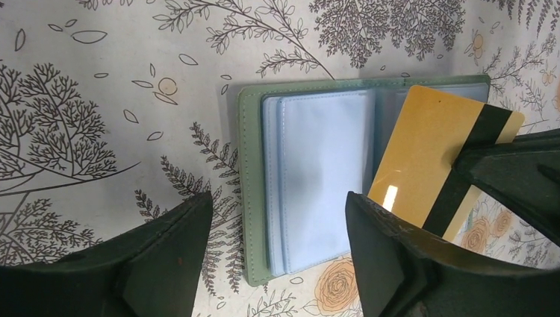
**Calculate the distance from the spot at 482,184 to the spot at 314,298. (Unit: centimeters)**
11.6

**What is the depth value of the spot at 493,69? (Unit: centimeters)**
23.5

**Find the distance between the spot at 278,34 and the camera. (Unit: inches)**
6.0

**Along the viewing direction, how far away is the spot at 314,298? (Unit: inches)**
7.8

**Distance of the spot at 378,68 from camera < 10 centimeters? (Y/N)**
N

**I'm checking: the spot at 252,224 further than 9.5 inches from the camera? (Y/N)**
N

